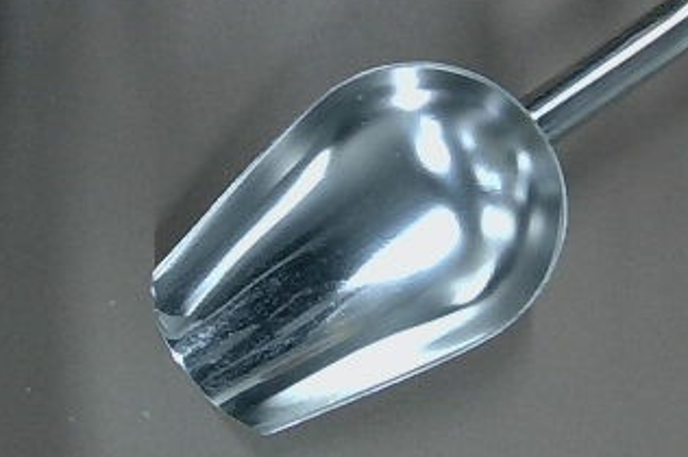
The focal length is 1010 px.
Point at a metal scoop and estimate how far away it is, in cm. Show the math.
Position in the image: (366, 244)
Edge pixels: (439, 64), (540, 291)
Span in the image = √((540 - 439)² + (291 - 64)²) = 248 px
True span ≈ 8.3 cm
Depth = focal length · true span / span in the image = 1010 · 8.3 / 248 = 33.8 cm
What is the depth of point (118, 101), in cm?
37.0
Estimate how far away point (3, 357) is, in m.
0.370
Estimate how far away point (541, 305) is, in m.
0.377
